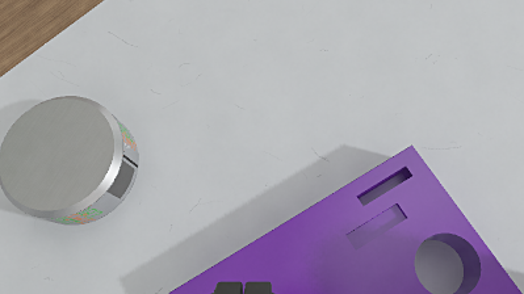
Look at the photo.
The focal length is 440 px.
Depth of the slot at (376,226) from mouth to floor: 4 millimetres
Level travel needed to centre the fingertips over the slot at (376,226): 77 millimetres
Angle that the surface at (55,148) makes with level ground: 0 deg
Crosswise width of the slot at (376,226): 11 millimetres
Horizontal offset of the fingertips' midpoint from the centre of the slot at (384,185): 98 millimetres
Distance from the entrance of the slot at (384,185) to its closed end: 15 millimetres
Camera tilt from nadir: 21 deg
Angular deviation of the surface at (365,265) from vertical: 90 deg
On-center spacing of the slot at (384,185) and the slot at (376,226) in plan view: 26 millimetres
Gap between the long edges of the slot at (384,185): 8 millimetres
